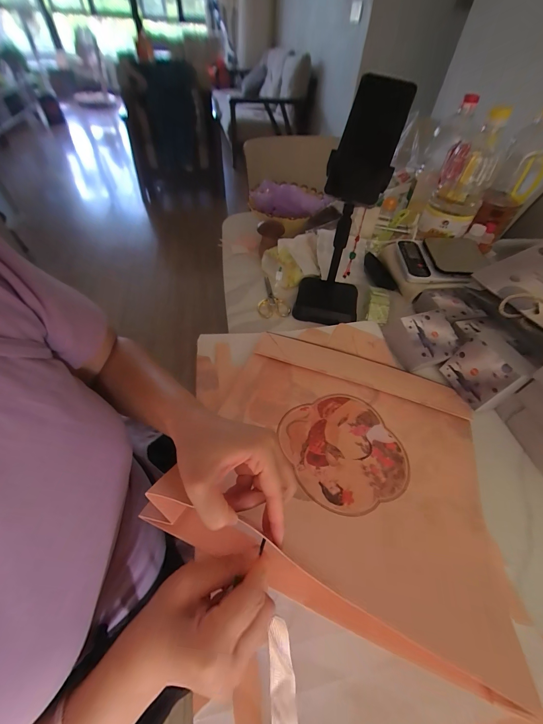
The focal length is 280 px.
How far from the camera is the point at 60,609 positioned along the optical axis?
20.3 centimetres

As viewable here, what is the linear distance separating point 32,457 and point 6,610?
9.1 centimetres

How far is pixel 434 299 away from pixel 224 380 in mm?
419

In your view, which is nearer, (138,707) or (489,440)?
(138,707)

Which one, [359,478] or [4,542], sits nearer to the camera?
[4,542]

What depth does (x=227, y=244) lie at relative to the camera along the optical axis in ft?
2.379

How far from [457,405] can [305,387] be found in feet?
0.769

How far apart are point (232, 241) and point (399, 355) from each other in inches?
20.11

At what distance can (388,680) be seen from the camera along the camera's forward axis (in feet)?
0.838

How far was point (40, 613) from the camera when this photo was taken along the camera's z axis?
7.53 inches

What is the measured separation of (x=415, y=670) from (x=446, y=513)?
0.479ft

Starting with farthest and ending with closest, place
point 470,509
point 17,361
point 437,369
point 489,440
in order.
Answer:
point 437,369, point 489,440, point 470,509, point 17,361

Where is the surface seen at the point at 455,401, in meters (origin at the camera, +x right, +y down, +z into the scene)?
(0.287, 0.061, 0.443)

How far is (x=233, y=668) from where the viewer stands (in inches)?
7.38

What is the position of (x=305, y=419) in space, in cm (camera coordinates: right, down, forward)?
(4.9, 8.1, 40.1)

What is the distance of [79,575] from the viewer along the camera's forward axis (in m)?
0.219

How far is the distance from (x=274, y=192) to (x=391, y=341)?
505 millimetres

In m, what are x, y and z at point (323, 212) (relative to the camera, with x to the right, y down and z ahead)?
(0.124, -0.358, 0.677)

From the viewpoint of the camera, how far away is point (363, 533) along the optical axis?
0.297 metres

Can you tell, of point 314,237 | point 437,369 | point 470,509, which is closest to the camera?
point 470,509

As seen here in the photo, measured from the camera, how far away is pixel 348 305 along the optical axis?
0.609 metres

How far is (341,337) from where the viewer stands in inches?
20.27

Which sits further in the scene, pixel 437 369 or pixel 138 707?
pixel 437 369
